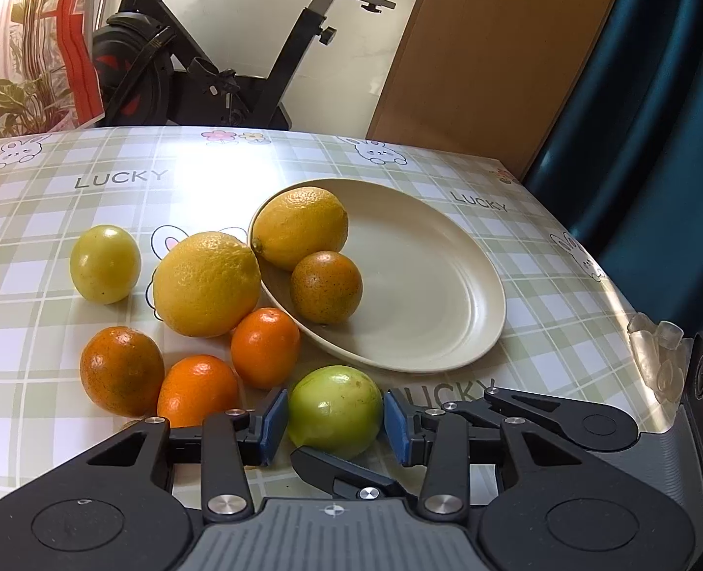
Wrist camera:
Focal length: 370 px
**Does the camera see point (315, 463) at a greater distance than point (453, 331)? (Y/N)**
N.

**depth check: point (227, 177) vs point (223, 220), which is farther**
Point (227, 177).

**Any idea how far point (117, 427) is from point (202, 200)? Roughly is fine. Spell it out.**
Twenty centimetres.

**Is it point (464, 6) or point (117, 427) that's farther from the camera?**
Point (464, 6).

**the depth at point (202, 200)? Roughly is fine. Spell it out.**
Twenty-nine centimetres.

